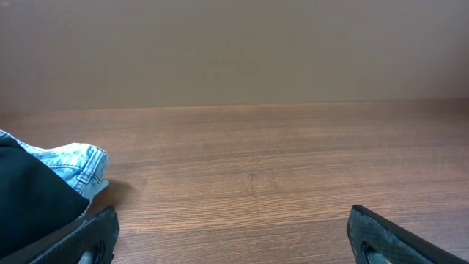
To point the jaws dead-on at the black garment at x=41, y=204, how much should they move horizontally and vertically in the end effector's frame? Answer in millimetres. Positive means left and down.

+180, +85

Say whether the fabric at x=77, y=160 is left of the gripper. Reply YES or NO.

YES.

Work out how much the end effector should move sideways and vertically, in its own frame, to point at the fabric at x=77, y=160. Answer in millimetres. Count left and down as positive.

+196, +88

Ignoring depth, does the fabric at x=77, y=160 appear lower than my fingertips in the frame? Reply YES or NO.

NO.

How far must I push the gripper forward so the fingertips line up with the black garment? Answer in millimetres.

97

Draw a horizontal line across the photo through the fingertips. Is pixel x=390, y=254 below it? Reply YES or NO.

YES.

